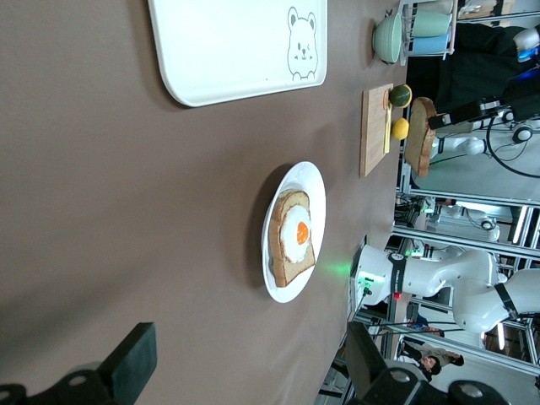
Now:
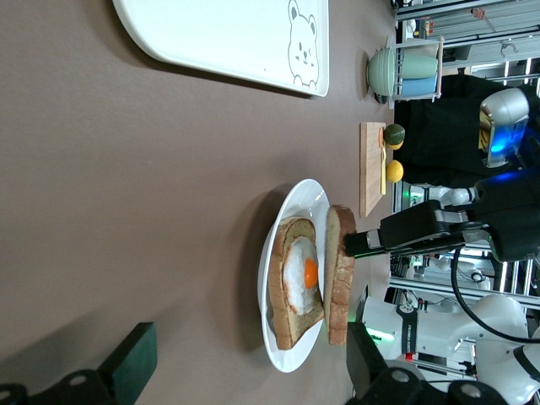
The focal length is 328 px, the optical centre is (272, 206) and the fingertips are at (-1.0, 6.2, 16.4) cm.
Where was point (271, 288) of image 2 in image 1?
[271, 244]
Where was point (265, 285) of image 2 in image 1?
[266, 242]
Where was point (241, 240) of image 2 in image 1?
[248, 211]
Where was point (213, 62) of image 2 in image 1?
[223, 92]
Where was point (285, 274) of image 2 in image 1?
[282, 235]
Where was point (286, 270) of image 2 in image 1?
[282, 231]
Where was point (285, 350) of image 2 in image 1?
[281, 287]
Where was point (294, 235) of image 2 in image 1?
[290, 205]
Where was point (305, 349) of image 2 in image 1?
[299, 287]
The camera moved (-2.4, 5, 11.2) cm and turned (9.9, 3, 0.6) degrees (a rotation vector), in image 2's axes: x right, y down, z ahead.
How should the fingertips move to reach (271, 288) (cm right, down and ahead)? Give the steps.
Match in image 1: (271, 244)
Lens distortion: small
Without the rotation = (271, 244) rotated by (-9.9, -3, -0.6) degrees = (254, 303)
Disparity in x = 254 - 271 = -17 px
Pixels from centre = 254 - 272 = -18 px
Depth = (focal length · move right - pixels from centre · move ahead) / disparity = (328 · (-2.4) - (-18) · 11.2) / (-17) = (-787.2 - (-201.6)) / (-17) = -585.6 / (-17) = 34.4 cm
Right of the camera = (x - centre x) · depth / focal length = (271 - 272) · 34.4 / 328 = -0.1 cm
Down from the camera = (y - centre y) · depth / focal length = (288 - 206) · 34.4 / 328 = 8.6 cm
From the fingertips = (right, down, depth) - fingertips = (-0.1, 8.6, 34.4) - (-1.0, 6.2, 16.4) = (0.9, 2.4, 18.0) cm
Would the fingertips close on that exact spot? no
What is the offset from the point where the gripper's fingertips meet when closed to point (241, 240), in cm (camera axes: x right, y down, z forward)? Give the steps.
Match in image 1: (248, 211)
Lens distortion: small
Without the rotation = (248, 211) rotated by (-9.9, -3, -0.6) degrees = (230, 269)
Disparity in y = 269 - 240 = 29 px
Pixels from centre = 269 - 206 = 63 px
Depth = (focal length · move down - pixels from centre · move ahead) / disparity = (328 · 5 - 63 · 11.2) / 29 = (1640 - 705.6) / 29 = 934.4 / 29 = 32.2 cm
Right of the camera = (x - centre x) · depth / focal length = (241 - 272) · 32.2 / 328 = -3.0 cm
Down from the camera = (y - centre y) · depth / focal length = (240 - 206) · 32.2 / 328 = 3.3 cm
From the fingertips = (right, down, depth) - fingertips = (-3.0, 3.3, 32.2) - (-1.0, 6.2, 16.4) = (-2.0, -2.9, 15.8) cm
Would the fingertips close on that exact spot? no
